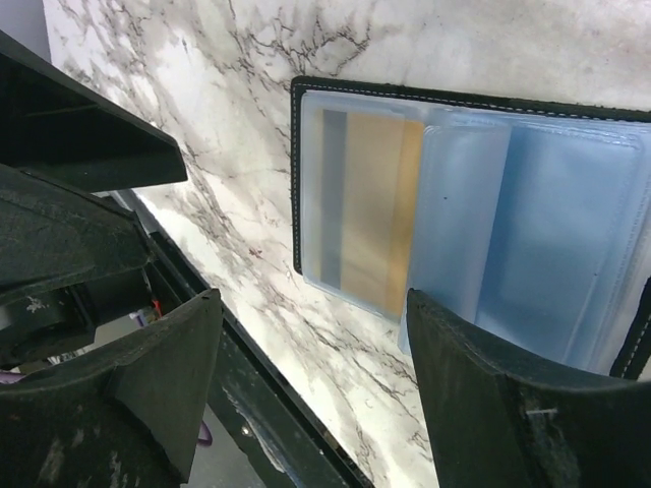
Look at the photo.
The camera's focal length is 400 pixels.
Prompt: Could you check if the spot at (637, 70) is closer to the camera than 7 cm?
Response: No

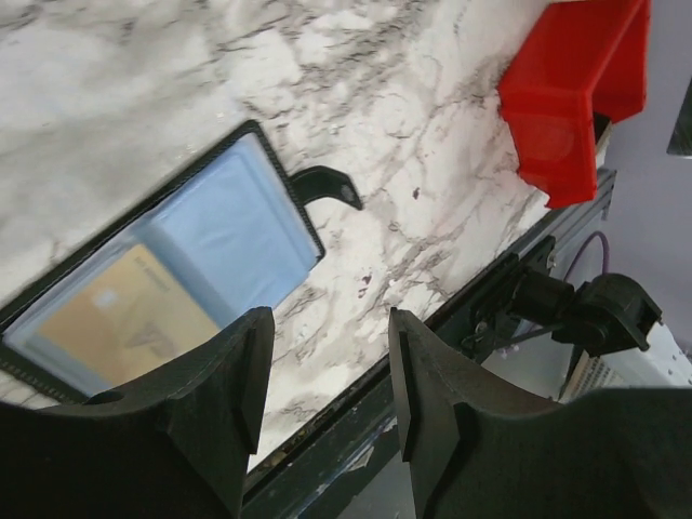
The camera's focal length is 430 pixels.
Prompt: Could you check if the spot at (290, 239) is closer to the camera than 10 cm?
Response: No

